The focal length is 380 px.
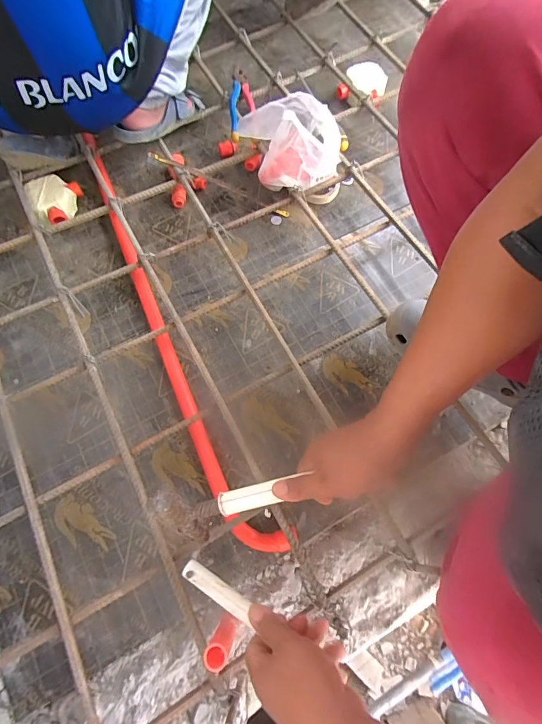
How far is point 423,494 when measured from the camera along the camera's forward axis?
65.0 cm

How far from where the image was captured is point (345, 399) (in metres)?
0.682

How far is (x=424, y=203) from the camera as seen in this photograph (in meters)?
0.391

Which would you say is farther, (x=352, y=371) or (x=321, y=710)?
(x=352, y=371)

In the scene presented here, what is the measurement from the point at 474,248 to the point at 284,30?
40.05 inches

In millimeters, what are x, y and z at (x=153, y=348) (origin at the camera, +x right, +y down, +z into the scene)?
(-219, -26, 716)

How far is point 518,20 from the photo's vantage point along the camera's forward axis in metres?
0.280

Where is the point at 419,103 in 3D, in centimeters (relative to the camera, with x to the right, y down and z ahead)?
(13.3, -23.0, 34.1)

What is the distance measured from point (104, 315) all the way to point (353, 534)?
58.6 centimetres

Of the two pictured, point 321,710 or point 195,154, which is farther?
point 195,154

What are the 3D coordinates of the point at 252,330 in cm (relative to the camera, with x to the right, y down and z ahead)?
(-3.6, -6.0, 73.2)

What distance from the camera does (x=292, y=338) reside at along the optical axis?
0.717 m

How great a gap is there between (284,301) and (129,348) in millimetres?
308

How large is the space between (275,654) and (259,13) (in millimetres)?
1395

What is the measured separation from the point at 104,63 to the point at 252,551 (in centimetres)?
73.2

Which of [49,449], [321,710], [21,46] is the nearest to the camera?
[321,710]

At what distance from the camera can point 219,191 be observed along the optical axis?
83.5 cm

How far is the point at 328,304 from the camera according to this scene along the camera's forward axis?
2.452 feet

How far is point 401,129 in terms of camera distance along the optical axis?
0.373 metres

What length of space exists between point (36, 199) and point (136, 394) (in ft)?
1.500

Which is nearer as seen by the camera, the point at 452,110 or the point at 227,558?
the point at 452,110

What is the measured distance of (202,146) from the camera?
2.916 feet

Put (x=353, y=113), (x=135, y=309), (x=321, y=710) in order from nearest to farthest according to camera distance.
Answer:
(x=321, y=710) → (x=135, y=309) → (x=353, y=113)
